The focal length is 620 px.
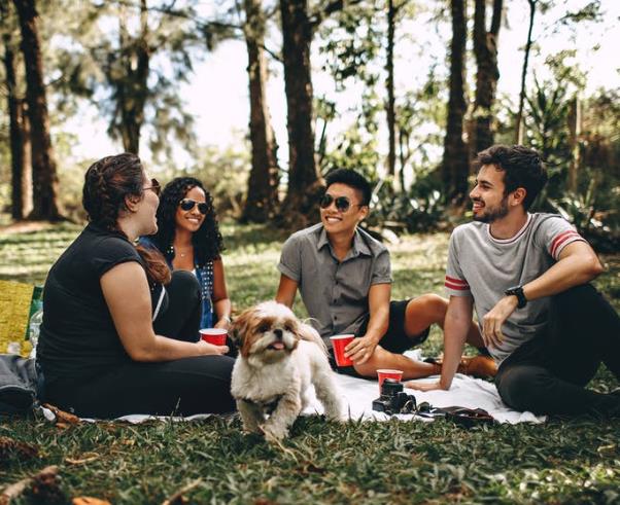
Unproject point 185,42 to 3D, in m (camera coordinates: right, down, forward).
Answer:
(-3.79, -6.41, 18.89)

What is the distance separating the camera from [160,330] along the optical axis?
148 inches

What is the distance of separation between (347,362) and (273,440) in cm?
124

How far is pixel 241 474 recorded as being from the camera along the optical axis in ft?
8.69

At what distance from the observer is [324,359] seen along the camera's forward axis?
12.2ft

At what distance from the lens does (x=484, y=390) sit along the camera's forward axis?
4449mm

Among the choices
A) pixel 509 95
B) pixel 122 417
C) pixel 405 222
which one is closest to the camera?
pixel 122 417

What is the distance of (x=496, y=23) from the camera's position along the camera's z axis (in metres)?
16.0

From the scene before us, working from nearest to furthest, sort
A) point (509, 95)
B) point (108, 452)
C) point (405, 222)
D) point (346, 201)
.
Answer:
point (108, 452), point (346, 201), point (405, 222), point (509, 95)

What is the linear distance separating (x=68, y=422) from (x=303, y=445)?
135cm

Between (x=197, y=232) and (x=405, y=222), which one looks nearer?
(x=197, y=232)

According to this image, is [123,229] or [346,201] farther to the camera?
[346,201]

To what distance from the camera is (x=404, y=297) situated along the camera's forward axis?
8.36 metres

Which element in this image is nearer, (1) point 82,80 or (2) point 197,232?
(2) point 197,232

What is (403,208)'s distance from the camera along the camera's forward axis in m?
15.1

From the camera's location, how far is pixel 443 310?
4715 mm

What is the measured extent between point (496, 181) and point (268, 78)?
15453mm

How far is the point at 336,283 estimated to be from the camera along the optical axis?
4801mm

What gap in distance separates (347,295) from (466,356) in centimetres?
134

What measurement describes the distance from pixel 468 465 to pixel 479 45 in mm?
14245

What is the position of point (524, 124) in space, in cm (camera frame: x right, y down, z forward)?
(512, -304, 1475)

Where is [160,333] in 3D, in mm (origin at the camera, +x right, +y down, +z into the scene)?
(-911, 495, 3762)

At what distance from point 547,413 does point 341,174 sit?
220 cm
